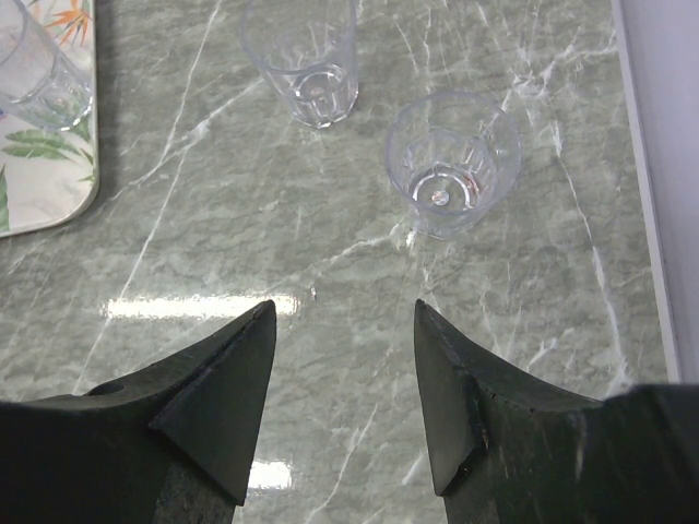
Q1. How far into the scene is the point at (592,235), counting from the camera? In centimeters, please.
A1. 33.1 cm

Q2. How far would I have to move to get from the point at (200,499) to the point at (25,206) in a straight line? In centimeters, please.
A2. 42.1 cm

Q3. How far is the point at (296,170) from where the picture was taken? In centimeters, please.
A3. 37.1 cm

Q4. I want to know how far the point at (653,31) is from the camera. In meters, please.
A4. 0.353 m

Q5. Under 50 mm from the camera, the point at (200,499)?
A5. nope

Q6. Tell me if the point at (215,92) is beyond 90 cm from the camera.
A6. nope

